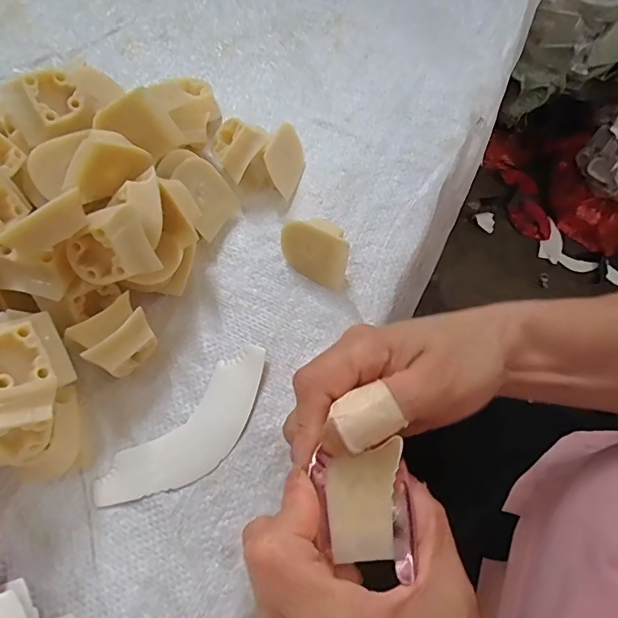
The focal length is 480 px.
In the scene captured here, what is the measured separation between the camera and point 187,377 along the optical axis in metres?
0.289

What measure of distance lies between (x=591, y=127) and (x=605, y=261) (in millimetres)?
321

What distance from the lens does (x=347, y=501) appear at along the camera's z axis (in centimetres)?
18.6

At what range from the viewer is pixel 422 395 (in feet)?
0.629

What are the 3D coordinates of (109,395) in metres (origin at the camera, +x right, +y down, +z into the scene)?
(-0.117, 0.051, 0.284)

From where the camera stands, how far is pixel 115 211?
24.9cm

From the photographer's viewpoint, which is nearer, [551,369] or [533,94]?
[551,369]

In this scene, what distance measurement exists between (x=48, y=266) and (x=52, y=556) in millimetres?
150

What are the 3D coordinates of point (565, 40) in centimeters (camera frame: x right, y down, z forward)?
(49.7, -52.1, 93.8)

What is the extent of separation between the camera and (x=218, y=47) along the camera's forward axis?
1.308ft

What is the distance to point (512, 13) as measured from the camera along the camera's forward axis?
410 millimetres

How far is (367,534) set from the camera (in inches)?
7.29

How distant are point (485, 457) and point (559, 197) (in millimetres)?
991

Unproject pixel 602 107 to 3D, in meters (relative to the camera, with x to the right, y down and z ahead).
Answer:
(0.673, -0.462, 1.110)

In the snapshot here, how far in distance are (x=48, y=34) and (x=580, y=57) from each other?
3.224 ft

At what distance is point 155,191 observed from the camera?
0.267 meters

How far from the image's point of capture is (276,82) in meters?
0.383

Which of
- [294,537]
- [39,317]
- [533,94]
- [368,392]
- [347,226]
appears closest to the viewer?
[294,537]

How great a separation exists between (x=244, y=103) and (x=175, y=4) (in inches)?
5.34

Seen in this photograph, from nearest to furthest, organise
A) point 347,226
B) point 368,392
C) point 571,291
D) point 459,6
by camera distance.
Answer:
point 368,392
point 347,226
point 459,6
point 571,291

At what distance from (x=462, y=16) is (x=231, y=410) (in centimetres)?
37.6

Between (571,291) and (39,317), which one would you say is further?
(571,291)

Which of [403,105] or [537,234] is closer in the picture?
[403,105]
